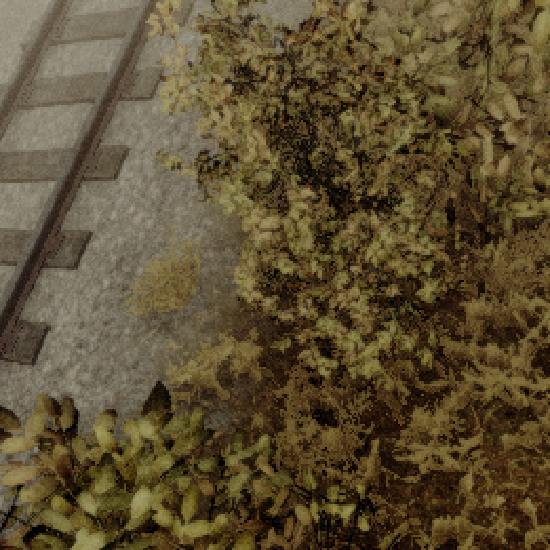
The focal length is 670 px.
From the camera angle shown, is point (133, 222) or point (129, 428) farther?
point (133, 222)

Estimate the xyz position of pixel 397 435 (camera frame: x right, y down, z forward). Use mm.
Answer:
(969, 1297, 5215)

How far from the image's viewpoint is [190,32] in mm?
7923

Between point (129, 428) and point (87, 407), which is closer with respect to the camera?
point (129, 428)

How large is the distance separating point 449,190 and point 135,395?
3005 millimetres

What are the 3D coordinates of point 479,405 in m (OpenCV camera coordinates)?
(1.57, 1.04, 5.11)

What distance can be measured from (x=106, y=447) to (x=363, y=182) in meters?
2.27

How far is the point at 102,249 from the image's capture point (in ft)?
21.7

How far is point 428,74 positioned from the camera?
169 inches

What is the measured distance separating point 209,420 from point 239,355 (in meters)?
0.61

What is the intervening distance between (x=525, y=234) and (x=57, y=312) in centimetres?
415

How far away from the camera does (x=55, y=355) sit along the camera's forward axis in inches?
240

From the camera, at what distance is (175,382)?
5.66 m

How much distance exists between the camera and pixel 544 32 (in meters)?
3.25

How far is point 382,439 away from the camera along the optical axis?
5.24 meters

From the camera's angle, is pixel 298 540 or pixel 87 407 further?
pixel 87 407

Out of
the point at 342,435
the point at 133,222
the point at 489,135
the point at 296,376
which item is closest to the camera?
the point at 489,135

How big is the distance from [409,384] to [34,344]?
341cm

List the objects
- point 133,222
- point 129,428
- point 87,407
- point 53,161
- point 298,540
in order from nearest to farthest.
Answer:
point 129,428 → point 298,540 → point 87,407 → point 133,222 → point 53,161

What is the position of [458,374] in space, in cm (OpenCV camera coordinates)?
(146, 82, 532)

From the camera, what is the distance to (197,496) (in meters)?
2.67

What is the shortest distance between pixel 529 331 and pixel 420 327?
81 cm

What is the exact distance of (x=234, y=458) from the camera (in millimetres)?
3503
